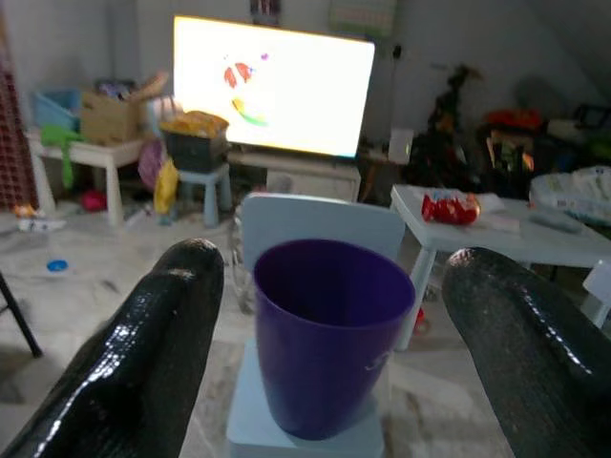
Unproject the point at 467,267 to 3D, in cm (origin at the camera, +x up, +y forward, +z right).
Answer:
(-1.0, 9.2, 3.8)

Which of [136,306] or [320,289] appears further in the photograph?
[320,289]

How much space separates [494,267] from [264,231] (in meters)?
0.794

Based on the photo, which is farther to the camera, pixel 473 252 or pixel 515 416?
pixel 473 252

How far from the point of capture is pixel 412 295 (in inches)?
26.80

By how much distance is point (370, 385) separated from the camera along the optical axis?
0.669 meters

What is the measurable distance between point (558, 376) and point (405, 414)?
3.984 ft

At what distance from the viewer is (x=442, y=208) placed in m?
1.285

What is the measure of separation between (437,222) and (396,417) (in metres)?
0.618

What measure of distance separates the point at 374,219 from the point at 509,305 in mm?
798

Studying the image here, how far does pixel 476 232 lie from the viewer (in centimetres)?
126.2

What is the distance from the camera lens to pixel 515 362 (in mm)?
70

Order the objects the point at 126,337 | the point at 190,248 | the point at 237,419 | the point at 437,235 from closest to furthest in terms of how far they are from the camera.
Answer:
1. the point at 126,337
2. the point at 190,248
3. the point at 237,419
4. the point at 437,235

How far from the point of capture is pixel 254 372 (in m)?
0.830

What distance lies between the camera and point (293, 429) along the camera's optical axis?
0.704 meters

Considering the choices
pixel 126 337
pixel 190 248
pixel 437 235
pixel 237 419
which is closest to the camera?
pixel 126 337

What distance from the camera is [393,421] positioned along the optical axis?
1.105 metres

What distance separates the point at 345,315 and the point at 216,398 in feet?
1.744

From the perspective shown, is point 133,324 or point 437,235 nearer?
point 133,324

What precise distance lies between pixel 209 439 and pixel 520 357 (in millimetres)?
1096

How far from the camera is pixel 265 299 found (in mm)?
590

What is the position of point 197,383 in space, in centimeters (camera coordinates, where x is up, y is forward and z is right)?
(-3.4, 8.5, -2.4)

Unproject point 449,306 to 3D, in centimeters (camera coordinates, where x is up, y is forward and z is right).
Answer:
(-2.0, 9.8, 3.5)
